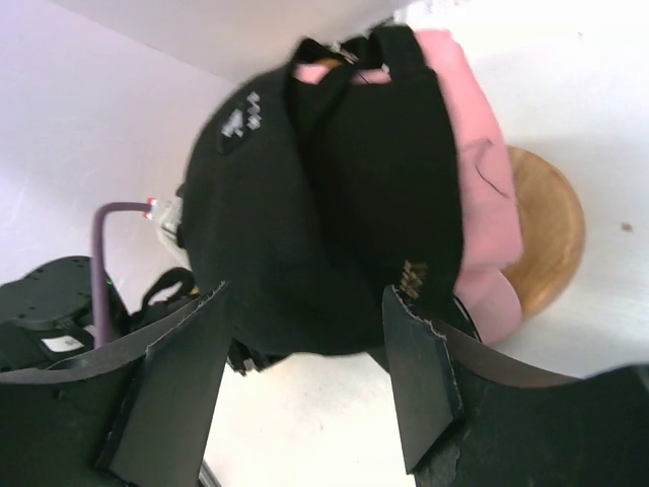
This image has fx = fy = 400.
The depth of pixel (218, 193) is 191 millimetres.
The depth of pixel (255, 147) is 181 millimetres.
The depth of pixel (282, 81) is 189 millimetres.
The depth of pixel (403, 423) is 115 millimetres.
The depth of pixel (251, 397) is 613 millimetres.
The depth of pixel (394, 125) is 181 millimetres.
